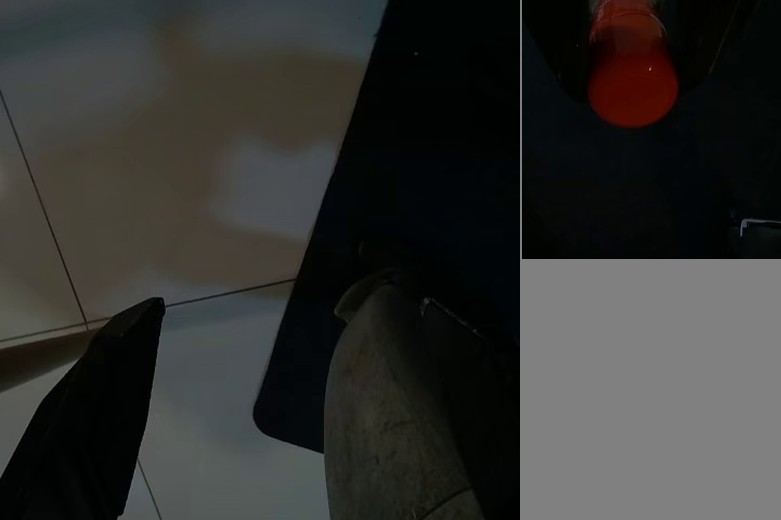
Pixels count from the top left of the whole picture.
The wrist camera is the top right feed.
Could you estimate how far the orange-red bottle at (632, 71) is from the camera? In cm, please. The orange-red bottle at (632, 71) sits about 7.8cm away.
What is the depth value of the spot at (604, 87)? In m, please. It's about 0.079m away.
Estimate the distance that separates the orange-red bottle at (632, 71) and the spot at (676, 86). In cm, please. Around 1.2cm.
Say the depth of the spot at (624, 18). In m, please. Maybe 0.089m.
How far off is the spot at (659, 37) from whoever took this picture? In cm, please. 8.7cm from the camera.
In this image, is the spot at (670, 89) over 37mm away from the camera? Yes.
